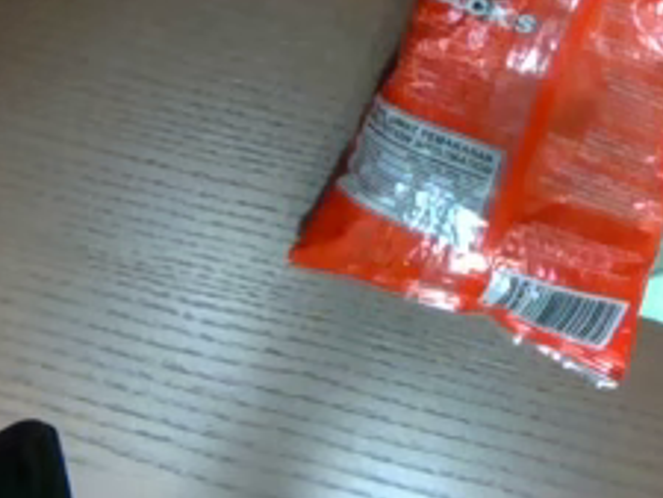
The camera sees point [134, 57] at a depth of 294 mm.
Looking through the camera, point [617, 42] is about 251 mm away.
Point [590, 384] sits 321 mm from the camera.
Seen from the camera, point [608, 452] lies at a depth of 329 mm.
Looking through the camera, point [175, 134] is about 301 mm away.
